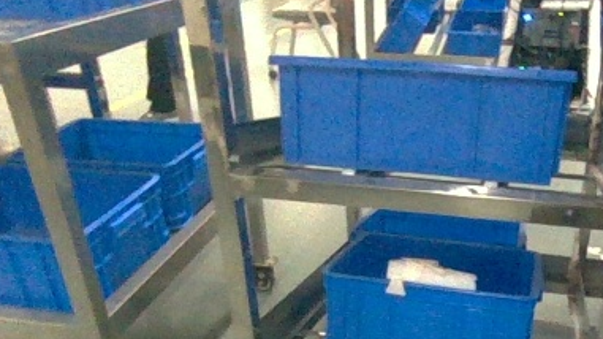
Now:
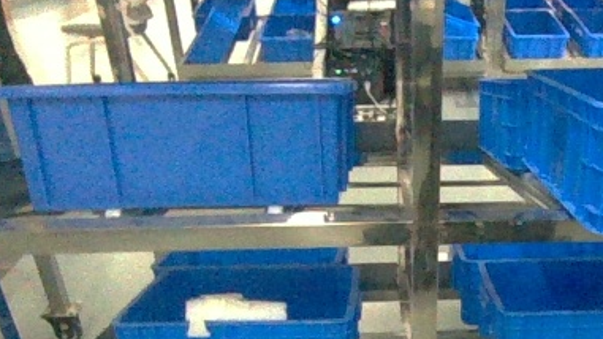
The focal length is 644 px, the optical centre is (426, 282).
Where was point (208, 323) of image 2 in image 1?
[405, 284]
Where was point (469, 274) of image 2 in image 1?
out of view
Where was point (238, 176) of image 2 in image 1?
[461, 152]
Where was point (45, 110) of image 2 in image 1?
[308, 77]
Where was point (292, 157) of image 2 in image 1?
[514, 137]
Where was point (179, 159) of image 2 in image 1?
[413, 130]
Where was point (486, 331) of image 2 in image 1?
out of view
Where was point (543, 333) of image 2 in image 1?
out of view
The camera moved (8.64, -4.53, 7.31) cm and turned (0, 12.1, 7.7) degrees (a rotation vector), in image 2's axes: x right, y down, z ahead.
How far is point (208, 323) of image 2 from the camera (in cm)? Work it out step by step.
In image 1: (405, 284)
Lens distortion: small
Without the rotation = (405, 284) rotated by (0, -12.1, -7.7) degrees = (267, 296)
Disparity in x = 267 - 208 = 59 px
Pixels from centre = 267 - 426 = -159 px
Depth = (focal length · move right - pixels from centre · move ahead) / disparity = (644 · 8.64 - (-159) · 7.31) / 59 = (5564.16 - (-1162.29)) / 59 = 6726.45 / 59 = 114.0 cm
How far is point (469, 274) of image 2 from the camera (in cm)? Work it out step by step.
In image 1: out of view, so can't triangulate
Depth by eye ≈ 148.2 cm
